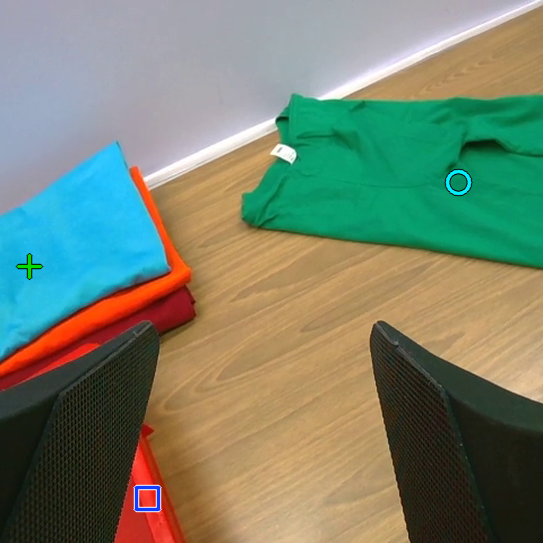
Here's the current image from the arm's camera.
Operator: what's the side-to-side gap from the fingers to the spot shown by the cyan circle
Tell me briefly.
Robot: Probably 207 mm right.
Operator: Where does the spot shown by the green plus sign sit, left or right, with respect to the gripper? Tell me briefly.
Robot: From what I can see, left.
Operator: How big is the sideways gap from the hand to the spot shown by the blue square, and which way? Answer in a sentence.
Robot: It comes to 86 mm left.
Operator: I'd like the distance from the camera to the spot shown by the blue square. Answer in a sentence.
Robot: I'd estimate 306 mm.
